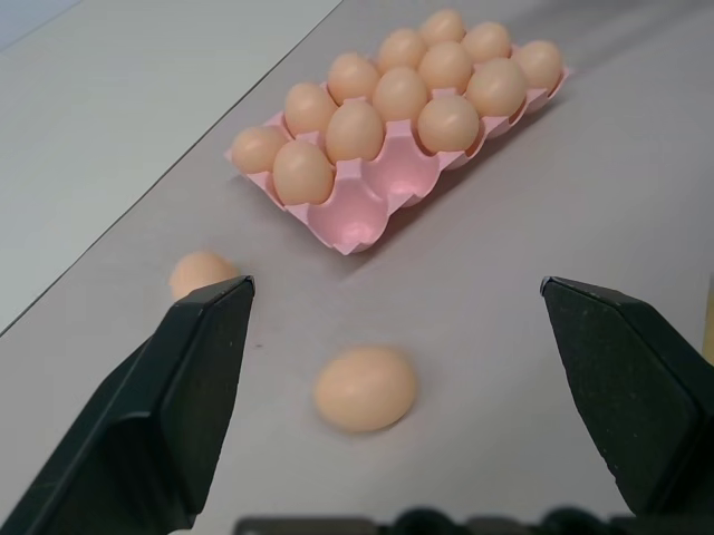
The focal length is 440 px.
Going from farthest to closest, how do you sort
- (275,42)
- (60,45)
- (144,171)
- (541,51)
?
(60,45) > (275,42) > (144,171) > (541,51)

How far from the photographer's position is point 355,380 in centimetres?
19.2

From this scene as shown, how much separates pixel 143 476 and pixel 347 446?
16.0 cm

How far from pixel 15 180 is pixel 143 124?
4.67 inches

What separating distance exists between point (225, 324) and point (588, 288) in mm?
74

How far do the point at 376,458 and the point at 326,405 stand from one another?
0.036m

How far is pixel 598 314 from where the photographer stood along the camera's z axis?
0.082m

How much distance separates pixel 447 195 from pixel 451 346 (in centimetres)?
11.2

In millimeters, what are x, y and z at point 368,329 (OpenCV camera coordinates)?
(6, 33, 243)

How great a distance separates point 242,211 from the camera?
1.025ft

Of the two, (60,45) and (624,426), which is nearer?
(624,426)

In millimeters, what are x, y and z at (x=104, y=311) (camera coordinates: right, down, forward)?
(-161, 26, 276)

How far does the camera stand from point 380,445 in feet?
0.682

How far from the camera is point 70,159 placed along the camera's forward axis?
380 mm

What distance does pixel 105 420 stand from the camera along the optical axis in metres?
0.058

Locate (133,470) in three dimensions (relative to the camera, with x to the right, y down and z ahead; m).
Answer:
(-0.031, 0.028, 0.060)

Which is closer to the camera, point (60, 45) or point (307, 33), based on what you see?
point (307, 33)

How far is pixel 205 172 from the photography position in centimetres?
34.3

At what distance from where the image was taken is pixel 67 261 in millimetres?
307

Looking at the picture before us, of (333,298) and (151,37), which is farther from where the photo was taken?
(151,37)

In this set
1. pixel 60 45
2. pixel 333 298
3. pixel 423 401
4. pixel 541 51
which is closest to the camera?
pixel 423 401

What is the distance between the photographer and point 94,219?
0.329 metres

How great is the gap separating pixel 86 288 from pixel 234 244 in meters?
0.104
